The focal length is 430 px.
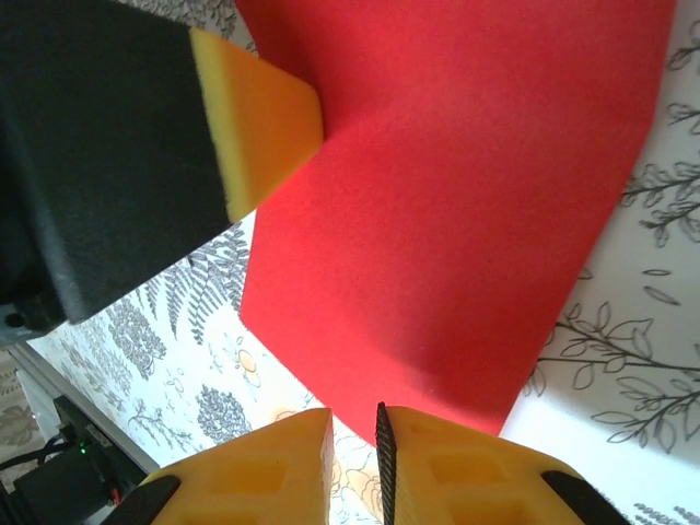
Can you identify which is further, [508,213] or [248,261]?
[248,261]

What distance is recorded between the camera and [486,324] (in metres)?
0.10

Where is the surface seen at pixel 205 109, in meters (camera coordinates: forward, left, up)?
(0.077, 0.027, 0.027)

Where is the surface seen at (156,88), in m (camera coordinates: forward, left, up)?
(0.072, 0.033, 0.030)

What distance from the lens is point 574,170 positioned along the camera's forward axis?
78 mm

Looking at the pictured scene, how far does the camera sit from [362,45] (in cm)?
9.6

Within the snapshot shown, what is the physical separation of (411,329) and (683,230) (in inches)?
2.50

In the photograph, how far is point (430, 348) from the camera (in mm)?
113

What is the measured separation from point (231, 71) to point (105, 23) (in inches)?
0.80

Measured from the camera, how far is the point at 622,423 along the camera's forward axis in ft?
0.29

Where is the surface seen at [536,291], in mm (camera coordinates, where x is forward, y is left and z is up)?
(90, -39, -6)

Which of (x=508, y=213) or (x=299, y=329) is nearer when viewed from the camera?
(x=508, y=213)

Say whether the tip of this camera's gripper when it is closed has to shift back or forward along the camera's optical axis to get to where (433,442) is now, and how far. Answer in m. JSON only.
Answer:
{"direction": "back", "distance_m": 0.021}

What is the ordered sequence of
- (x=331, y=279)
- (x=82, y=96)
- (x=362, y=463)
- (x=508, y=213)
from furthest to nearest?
(x=362, y=463), (x=331, y=279), (x=508, y=213), (x=82, y=96)

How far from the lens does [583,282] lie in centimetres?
8.4

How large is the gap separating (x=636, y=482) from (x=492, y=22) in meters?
0.10

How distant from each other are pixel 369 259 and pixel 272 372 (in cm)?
7.6

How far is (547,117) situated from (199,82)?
63mm

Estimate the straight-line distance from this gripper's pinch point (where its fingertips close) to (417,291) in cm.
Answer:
3.6

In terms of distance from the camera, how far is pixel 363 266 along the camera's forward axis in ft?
0.39

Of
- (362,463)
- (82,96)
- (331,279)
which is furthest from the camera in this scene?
(362,463)

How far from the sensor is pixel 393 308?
11.6 centimetres

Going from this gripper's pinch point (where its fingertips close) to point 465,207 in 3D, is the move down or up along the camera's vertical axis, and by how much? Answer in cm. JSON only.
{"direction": "up", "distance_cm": 4.8}

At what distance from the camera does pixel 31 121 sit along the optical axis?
0.07 meters

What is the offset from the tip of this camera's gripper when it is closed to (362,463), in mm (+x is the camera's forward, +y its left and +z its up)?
(57, -2, -35)

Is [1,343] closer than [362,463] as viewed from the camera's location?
Yes

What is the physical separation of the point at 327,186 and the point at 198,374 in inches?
5.53
